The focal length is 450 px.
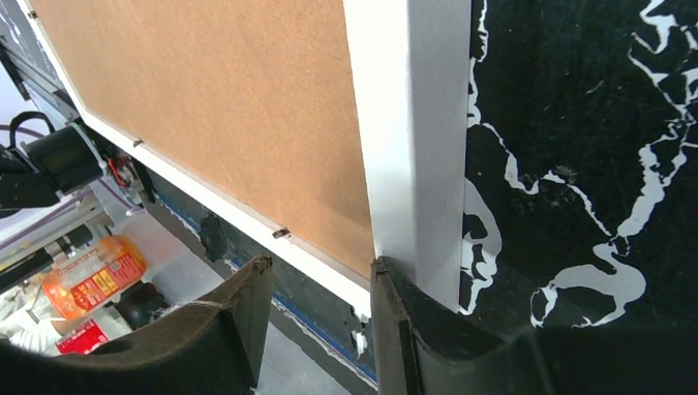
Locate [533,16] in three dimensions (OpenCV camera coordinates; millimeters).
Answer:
(40, -40, 100)

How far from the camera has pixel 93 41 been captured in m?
0.25

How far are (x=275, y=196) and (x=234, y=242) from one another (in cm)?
17.5

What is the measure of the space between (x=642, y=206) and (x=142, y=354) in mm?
109

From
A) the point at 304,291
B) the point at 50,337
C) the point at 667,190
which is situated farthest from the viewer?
the point at 50,337

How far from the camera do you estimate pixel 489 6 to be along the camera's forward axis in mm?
106

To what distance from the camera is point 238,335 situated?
0.310 ft

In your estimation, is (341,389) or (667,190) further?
(341,389)

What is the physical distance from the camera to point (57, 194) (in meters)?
0.44

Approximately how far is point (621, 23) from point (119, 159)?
480 millimetres

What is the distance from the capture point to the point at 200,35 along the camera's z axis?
0.17 metres

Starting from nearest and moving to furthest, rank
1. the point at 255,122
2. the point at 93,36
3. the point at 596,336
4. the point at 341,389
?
1. the point at 596,336
2. the point at 255,122
3. the point at 93,36
4. the point at 341,389

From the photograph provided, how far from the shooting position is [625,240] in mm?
112

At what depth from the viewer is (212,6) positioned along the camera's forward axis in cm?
14.9

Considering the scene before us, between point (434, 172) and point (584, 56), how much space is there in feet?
0.15

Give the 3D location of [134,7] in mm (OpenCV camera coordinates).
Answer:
(-91, -81, 191)

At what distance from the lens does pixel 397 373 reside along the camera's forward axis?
8.1cm

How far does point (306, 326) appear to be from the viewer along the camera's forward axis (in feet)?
1.07

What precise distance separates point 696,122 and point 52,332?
97.7cm

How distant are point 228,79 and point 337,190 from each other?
0.06m

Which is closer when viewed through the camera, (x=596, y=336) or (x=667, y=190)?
(x=596, y=336)

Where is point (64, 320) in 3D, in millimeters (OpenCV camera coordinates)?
(-477, 205, 731)

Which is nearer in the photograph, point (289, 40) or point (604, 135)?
point (604, 135)
